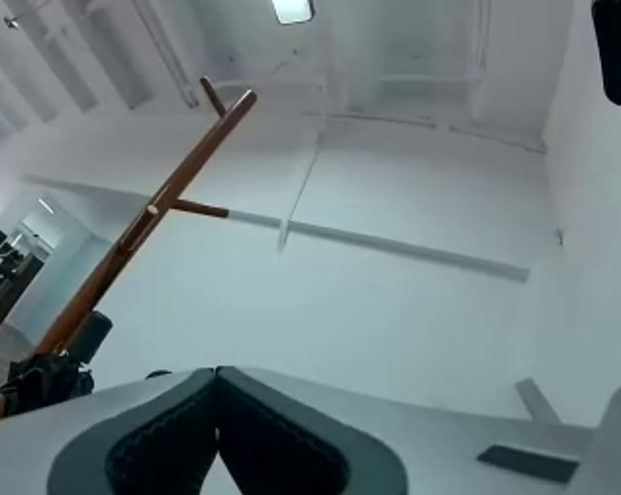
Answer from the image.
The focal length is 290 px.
- Need the closer of the spot at pixel (x=388, y=225) and the slanting rack at pixel (x=149, y=222) to the camera. Format: JSON
- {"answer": "slanting rack at pixel (x=149, y=222)"}
- Compute the depth difference, the spot at pixel (x=98, y=165) minus the spot at pixel (x=355, y=269). Measure in feet. Format: JSON
- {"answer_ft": 2.8}
- Along the viewing direction, how far away is the spot at pixel (x=153, y=290) in feet? Format: JSON
- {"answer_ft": 5.2}
- Is the spot at pixel (x=449, y=347) nearer than 9 feet to the camera or not? Format: JSON
- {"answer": true}
- Please verify whether the lens is less than 5 feet from the spot at pixel (x=20, y=310). Format: JSON
- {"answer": false}
